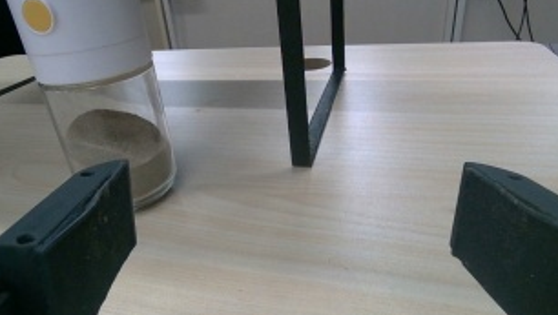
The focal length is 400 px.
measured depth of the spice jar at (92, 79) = 9.1 in
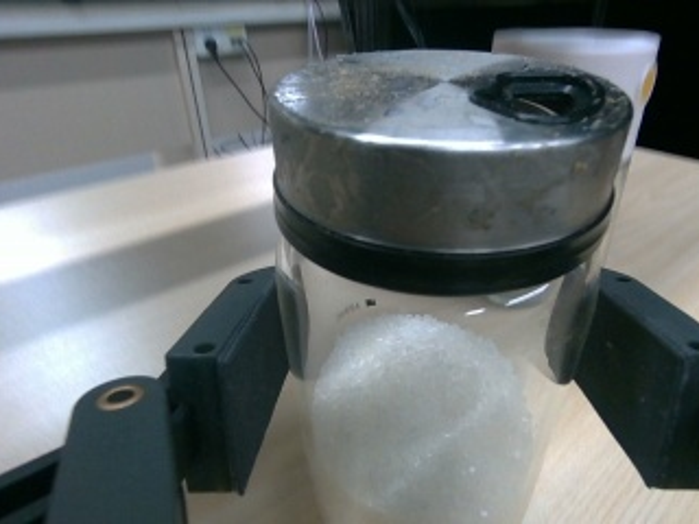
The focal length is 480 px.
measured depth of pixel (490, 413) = 3.1 in
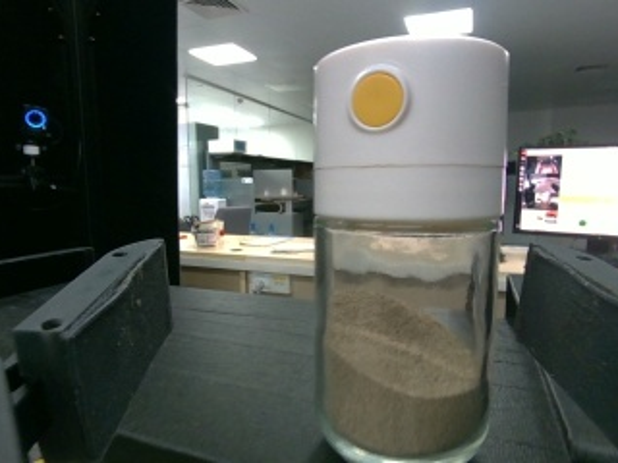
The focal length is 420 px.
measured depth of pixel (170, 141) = 49.8 in
